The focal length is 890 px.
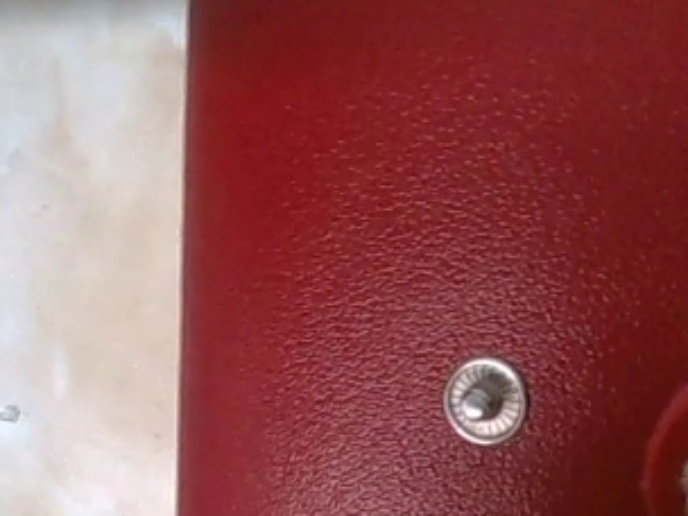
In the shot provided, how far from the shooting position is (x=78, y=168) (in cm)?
16.1

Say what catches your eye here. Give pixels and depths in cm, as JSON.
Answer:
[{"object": "card holder", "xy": [467, 274], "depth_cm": 9.0}]

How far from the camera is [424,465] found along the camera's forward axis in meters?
0.091

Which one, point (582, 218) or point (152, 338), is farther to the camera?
point (152, 338)

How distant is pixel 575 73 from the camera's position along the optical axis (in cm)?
8.5

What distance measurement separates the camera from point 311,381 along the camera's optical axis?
100mm

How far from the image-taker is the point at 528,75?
0.287 feet

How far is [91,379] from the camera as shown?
0.157m

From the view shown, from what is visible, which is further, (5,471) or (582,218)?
(5,471)

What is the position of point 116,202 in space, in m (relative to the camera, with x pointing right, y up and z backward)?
(-0.037, 0.009, -0.154)

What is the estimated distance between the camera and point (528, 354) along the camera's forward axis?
8.6cm

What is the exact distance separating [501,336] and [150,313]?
0.251ft

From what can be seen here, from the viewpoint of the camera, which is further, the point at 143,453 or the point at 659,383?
the point at 143,453

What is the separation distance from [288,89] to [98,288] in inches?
2.67

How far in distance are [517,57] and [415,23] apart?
0.012 m

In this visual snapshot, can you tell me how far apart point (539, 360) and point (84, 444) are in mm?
99

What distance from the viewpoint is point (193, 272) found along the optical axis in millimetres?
116

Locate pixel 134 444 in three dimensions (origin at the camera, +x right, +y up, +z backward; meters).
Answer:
(-0.034, -0.031, -0.150)
